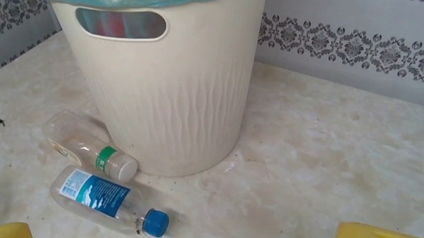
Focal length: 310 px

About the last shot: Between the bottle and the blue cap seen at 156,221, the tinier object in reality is the blue cap.
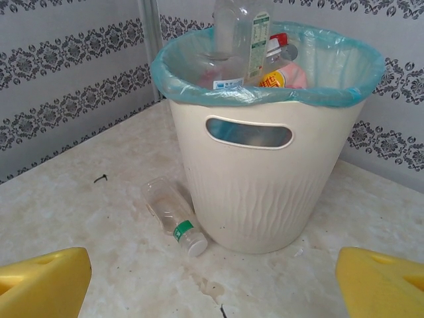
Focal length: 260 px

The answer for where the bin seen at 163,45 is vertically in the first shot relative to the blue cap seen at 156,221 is up.
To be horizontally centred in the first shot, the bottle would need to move right.
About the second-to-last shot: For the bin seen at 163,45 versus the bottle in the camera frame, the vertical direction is up.
